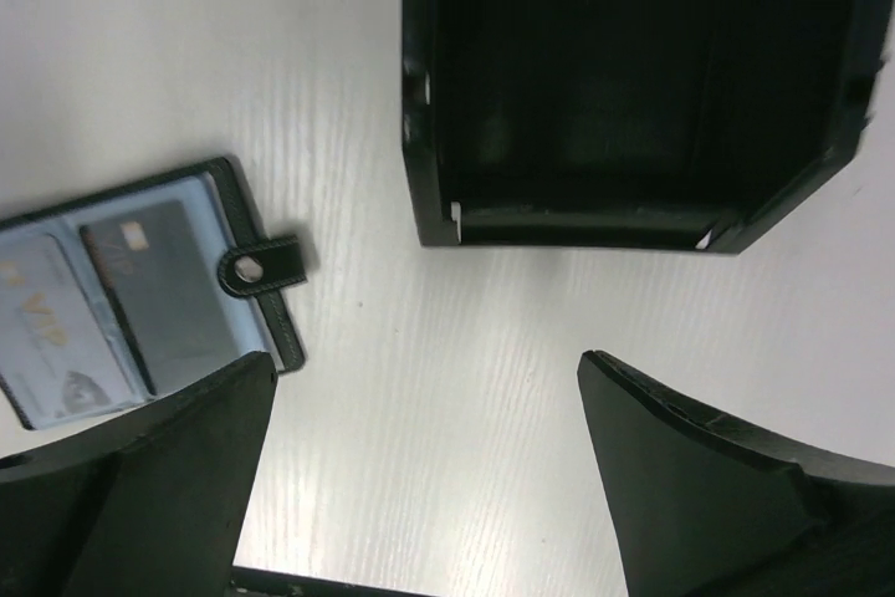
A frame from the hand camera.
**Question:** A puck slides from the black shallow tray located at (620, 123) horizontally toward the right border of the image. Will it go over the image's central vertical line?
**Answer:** No

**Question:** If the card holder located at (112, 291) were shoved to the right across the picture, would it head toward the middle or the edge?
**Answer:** The middle

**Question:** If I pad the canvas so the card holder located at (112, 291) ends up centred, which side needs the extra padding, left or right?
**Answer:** Left

